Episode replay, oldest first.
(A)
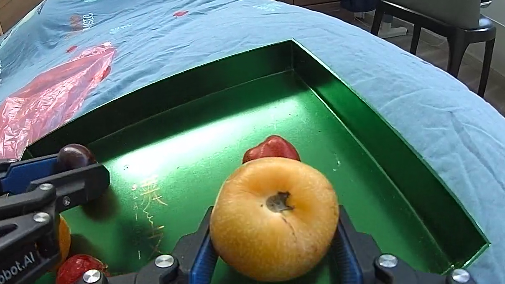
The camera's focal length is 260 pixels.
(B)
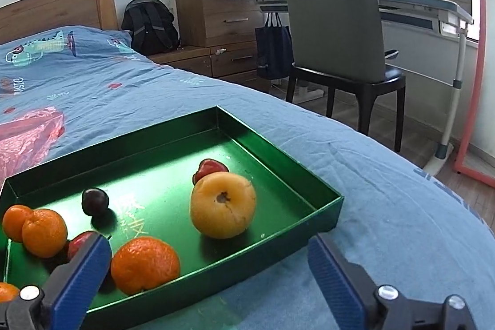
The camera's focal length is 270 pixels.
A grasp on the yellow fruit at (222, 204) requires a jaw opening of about two inches.
